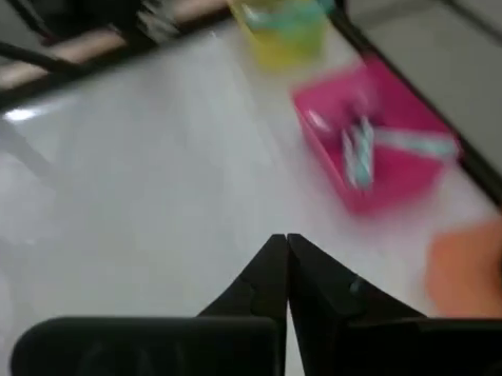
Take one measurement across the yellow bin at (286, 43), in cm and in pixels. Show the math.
True size ≈ 12.9 cm
Edge pixels: (244, 33), (324, 33)
Size in pixels = 324 - 244 = 80 px
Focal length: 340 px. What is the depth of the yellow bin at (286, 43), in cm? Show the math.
Depth = focal length · true size / size in pixels = 340 · 12.9 / 80 = 54.8 cm
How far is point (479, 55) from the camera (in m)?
1.662
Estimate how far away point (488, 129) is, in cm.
140.3
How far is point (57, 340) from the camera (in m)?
0.035
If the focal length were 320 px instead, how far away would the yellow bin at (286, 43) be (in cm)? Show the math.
Depth = focal length · true size / size in pixels = 320 · 12.9 / 80 = 51.6 cm
